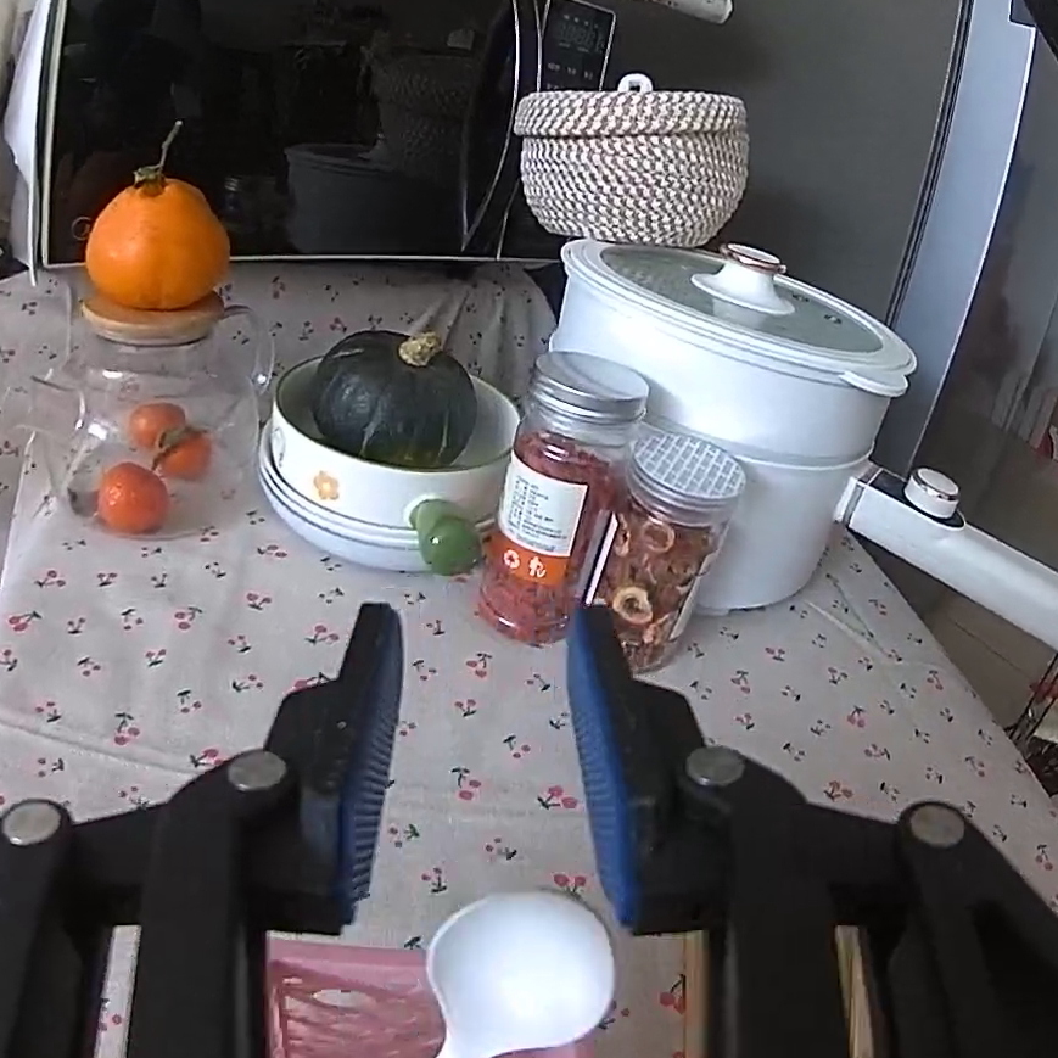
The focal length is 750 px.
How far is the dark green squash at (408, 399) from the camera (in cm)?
42.8
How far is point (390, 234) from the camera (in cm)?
57.5
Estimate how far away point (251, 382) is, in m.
0.45
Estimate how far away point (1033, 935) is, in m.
0.04
